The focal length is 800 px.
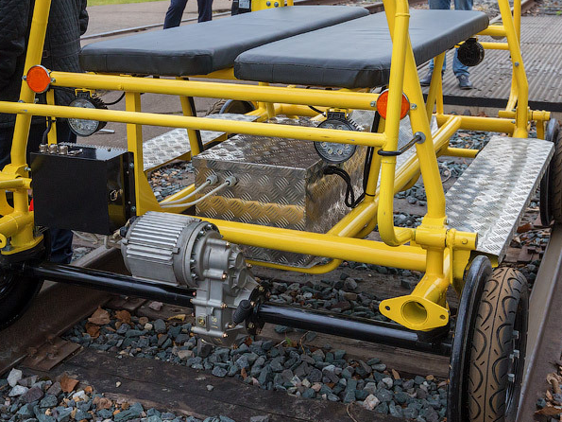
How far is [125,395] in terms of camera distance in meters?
3.31

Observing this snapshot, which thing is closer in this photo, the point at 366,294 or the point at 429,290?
the point at 429,290

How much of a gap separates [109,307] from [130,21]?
456 inches

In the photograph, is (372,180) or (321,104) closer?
(321,104)

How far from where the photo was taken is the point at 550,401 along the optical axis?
11.2 feet

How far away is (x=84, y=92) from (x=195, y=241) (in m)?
0.97

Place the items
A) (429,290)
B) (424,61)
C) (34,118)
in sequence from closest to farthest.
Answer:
(429,290) → (424,61) → (34,118)

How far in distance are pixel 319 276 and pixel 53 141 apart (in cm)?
179

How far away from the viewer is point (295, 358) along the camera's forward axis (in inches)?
143

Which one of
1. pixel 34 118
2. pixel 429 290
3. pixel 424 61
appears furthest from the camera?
pixel 34 118

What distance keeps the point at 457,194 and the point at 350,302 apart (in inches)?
35.0

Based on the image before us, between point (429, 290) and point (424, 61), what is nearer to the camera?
point (429, 290)

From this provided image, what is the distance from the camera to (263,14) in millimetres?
4557

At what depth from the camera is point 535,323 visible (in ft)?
12.0

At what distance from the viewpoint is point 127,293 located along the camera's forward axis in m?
3.22

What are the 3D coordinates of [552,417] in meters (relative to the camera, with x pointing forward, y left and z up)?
(3.28, -1.09, -0.83)

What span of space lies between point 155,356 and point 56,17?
171cm

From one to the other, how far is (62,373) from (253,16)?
221 centimetres

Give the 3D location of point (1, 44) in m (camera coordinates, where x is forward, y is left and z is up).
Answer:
(3.77, 1.34, 0.80)

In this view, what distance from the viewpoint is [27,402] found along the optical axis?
3205 mm

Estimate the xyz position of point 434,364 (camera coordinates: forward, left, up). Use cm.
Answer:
(361, -68, -68)

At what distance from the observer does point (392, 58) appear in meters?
2.64

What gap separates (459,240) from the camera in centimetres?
283
